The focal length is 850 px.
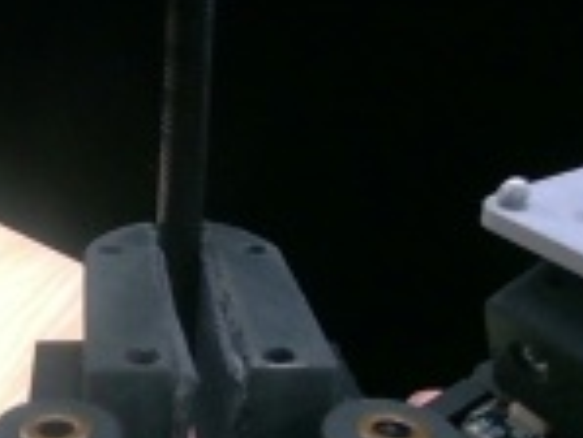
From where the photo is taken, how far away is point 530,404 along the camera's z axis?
193mm

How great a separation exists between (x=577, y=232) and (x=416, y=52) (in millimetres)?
958

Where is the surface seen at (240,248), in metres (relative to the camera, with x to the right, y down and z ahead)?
(-0.007, 0.004, 0.106)

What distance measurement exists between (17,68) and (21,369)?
33.41 inches

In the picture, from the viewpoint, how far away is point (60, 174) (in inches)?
49.53

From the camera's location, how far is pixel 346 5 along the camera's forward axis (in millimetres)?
1115

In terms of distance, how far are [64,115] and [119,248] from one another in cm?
118.1

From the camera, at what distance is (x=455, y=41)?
1.093m

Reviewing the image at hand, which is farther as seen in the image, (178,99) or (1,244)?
(1,244)

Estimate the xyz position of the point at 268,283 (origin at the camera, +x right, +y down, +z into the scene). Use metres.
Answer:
(-0.003, 0.007, 0.096)

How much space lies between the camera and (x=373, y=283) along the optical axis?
46.91 inches

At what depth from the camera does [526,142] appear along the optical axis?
109.6 centimetres

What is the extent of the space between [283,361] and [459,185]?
1.065m

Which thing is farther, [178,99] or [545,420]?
[545,420]

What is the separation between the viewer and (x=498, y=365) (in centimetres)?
19.5

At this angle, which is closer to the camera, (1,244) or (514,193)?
(514,193)

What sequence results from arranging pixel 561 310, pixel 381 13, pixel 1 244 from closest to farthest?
pixel 561 310, pixel 1 244, pixel 381 13

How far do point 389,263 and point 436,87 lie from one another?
0.235 meters

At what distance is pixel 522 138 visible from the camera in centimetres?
109.8

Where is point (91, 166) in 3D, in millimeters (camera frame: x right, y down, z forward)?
(-297, -79, 1237)

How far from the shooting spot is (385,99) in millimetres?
1127

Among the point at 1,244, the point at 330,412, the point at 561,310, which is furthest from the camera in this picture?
the point at 1,244

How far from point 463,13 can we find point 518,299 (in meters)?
0.948
